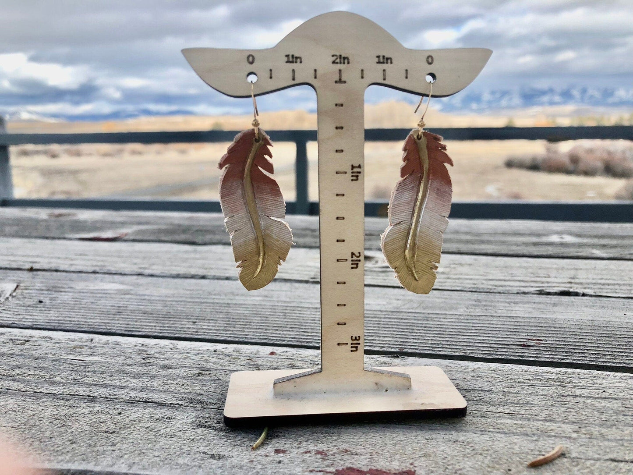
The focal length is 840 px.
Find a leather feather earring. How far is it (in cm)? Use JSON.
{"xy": [253, 207], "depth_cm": 24.4}
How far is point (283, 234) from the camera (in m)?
0.25
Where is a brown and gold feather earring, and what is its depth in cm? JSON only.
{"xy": [418, 208], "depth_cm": 24.8}
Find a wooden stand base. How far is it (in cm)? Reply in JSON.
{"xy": [340, 404], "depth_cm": 23.9}
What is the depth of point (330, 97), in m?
0.24
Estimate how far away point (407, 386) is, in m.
0.25
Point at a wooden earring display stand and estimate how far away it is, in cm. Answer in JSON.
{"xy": [341, 214], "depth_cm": 24.3}
